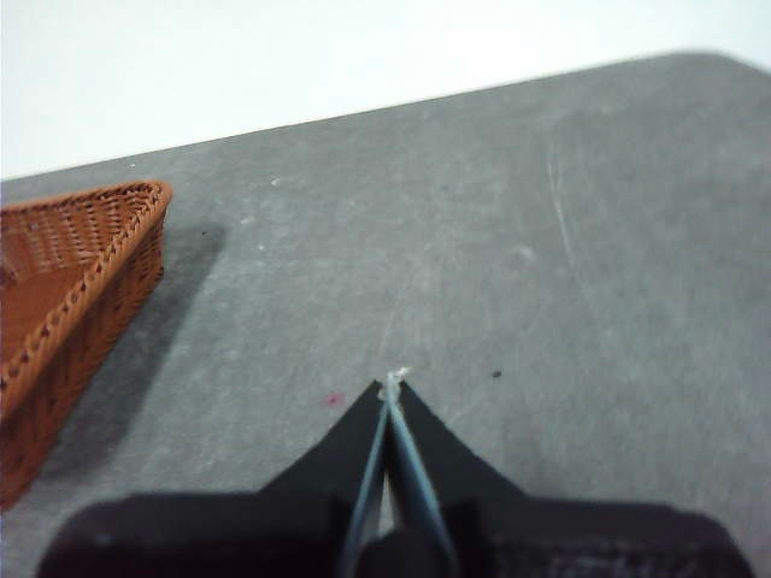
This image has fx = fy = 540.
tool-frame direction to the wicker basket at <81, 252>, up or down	down
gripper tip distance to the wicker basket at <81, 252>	0.422 meters
